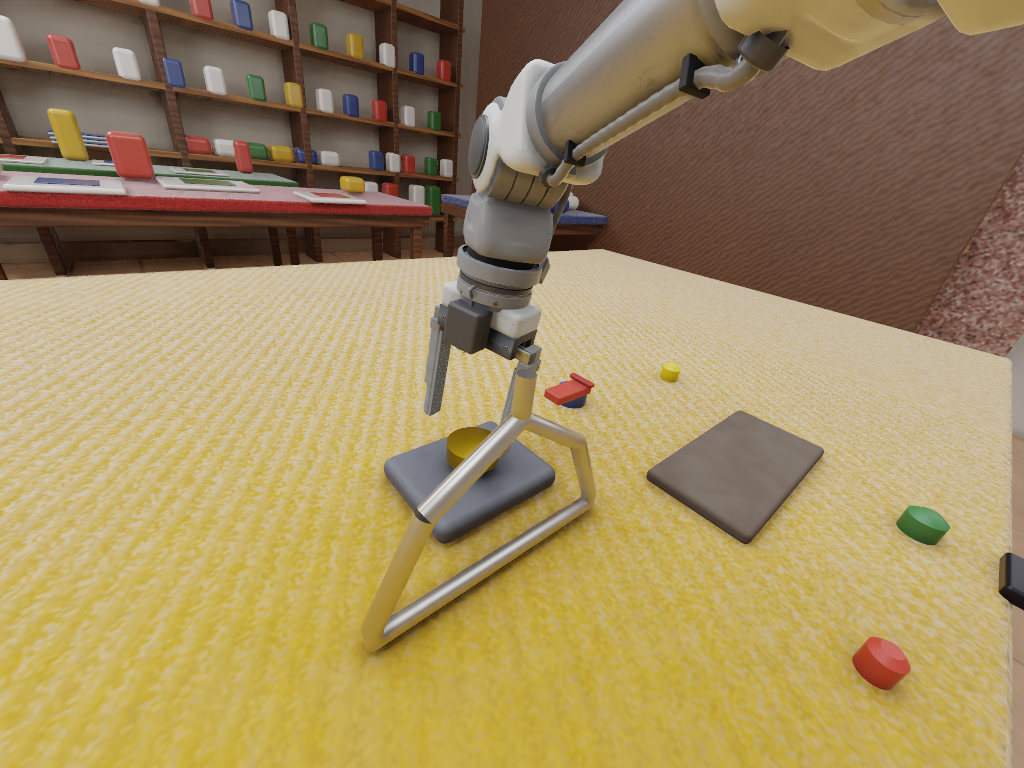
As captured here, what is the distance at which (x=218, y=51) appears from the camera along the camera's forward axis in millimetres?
3247

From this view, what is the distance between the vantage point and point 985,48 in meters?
1.657

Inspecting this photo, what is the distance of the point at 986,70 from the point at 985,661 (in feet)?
8.356

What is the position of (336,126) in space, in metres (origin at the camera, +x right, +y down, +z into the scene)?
(-1.710, -2.509, 3.977)

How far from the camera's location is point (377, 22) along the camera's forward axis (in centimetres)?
376.8

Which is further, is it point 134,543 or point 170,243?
point 170,243

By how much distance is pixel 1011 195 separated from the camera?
6.335 ft

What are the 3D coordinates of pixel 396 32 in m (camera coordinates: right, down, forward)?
(-1.037, -3.157, 3.666)

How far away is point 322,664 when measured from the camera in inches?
10.73

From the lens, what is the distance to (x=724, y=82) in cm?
12.8

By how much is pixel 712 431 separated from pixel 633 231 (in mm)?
2787

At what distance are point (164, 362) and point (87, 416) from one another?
142mm

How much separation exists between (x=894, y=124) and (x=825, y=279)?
0.718 meters

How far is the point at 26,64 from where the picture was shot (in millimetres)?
2494

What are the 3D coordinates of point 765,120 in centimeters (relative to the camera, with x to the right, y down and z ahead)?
(140.2, -145.7, 225.7)

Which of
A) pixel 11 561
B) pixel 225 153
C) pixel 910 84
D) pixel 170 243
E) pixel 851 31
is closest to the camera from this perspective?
pixel 851 31

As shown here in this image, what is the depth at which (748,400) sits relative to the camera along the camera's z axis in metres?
0.693

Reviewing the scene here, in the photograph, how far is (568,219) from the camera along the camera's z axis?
2.868 m

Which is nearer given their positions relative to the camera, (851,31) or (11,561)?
(851,31)

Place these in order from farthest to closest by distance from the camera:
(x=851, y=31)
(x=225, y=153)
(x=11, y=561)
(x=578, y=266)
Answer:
(x=225, y=153)
(x=578, y=266)
(x=11, y=561)
(x=851, y=31)

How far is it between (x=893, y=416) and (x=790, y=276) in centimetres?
200.7

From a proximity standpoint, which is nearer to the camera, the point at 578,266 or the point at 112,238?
the point at 578,266

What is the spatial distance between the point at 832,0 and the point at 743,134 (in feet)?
9.536
